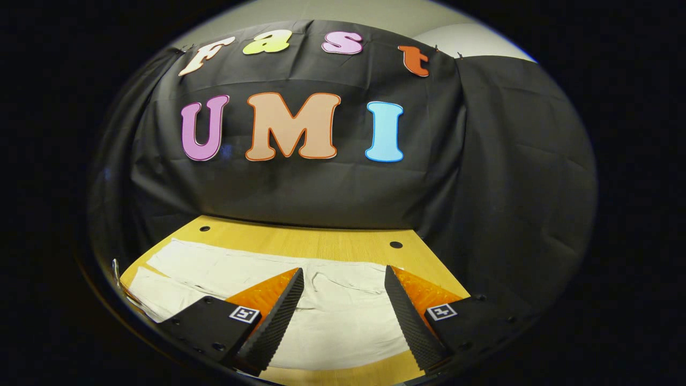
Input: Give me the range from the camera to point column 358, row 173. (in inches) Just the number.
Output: 25.2
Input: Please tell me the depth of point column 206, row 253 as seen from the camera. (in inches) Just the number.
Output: 15.2
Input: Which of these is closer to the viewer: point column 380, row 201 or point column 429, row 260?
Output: point column 429, row 260
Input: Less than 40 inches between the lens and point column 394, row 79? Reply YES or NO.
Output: YES
